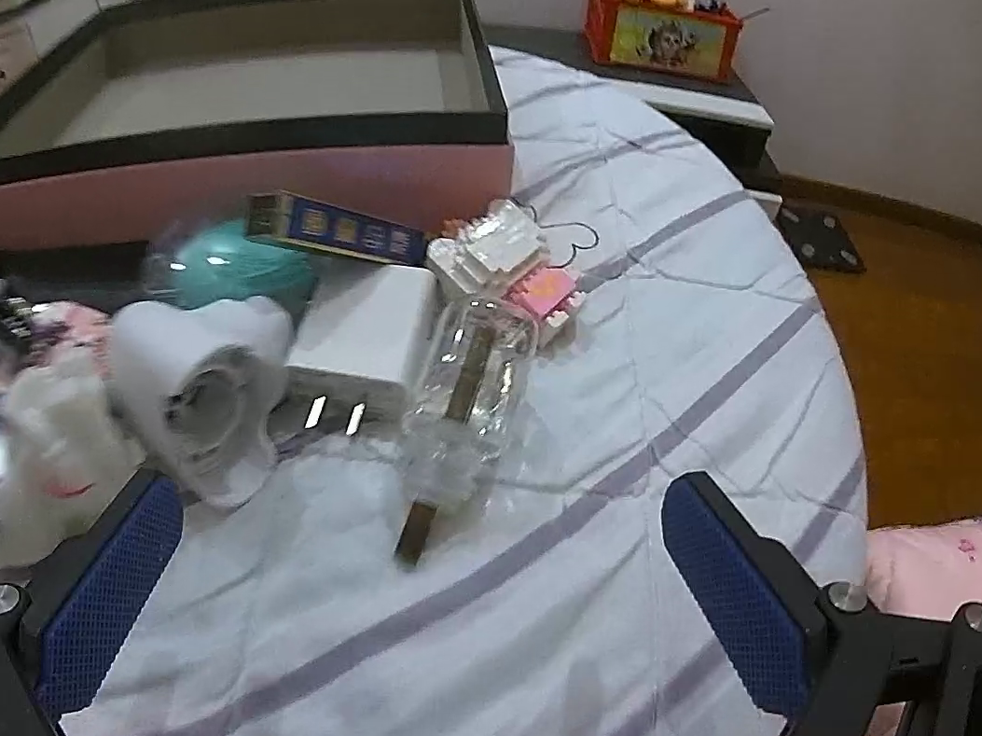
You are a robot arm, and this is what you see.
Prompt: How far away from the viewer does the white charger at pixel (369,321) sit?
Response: Approximately 18.5 cm.

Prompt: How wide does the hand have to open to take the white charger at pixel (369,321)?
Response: Approximately 4.2 cm.

